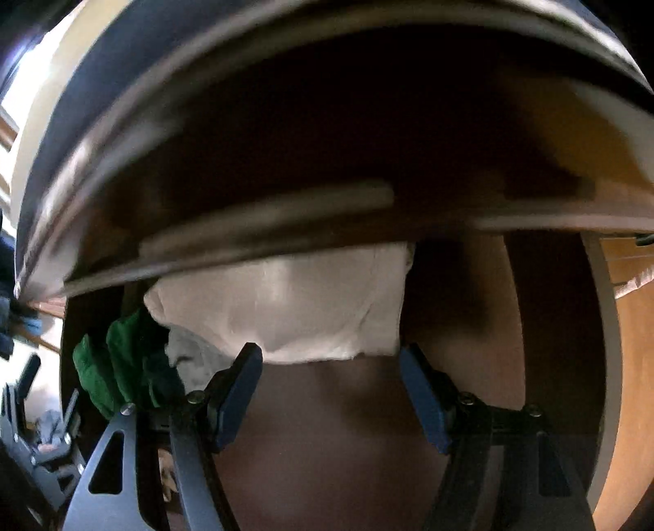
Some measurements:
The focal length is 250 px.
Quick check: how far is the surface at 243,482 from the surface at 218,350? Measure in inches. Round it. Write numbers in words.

Four inches

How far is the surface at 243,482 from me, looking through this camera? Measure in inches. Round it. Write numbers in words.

Five inches

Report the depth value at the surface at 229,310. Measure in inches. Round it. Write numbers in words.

Five inches

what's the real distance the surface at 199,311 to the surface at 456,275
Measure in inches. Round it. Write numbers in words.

Six inches

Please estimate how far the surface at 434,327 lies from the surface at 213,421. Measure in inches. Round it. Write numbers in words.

Five inches

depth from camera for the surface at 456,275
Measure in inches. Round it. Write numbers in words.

Six inches

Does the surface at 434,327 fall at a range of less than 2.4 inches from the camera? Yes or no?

No

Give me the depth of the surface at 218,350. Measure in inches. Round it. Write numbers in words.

Six inches

